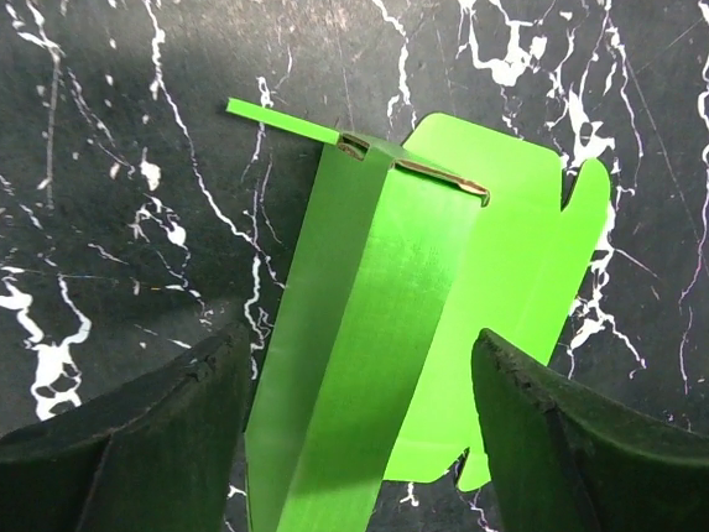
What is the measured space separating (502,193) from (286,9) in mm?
105

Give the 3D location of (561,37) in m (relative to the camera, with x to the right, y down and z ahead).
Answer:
(0.078, -0.086, 0.197)

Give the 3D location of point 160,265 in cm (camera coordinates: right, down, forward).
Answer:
(-6.7, 0.0, 18.7)

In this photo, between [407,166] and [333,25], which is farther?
[333,25]

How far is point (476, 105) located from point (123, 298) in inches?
5.71

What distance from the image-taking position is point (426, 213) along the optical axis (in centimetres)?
12.0

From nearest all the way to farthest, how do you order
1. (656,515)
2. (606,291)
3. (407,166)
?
(656,515) → (407,166) → (606,291)

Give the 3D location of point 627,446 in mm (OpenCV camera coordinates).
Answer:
(32, 21, 62)

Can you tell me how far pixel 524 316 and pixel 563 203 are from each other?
0.051m

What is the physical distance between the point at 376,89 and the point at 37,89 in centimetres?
10.6

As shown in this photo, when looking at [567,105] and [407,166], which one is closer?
[407,166]

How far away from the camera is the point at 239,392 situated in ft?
0.401

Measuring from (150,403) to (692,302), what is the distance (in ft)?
0.875

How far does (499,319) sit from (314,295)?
105mm

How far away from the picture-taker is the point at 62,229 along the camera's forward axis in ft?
0.574

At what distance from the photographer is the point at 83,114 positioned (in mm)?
166

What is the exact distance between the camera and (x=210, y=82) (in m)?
0.172

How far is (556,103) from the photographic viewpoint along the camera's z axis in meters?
0.206

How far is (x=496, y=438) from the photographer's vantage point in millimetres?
104

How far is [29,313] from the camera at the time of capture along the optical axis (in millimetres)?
181

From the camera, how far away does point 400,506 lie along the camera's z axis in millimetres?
254

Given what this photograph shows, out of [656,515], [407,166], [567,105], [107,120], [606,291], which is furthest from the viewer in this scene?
[606,291]

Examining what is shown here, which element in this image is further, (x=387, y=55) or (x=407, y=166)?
(x=387, y=55)
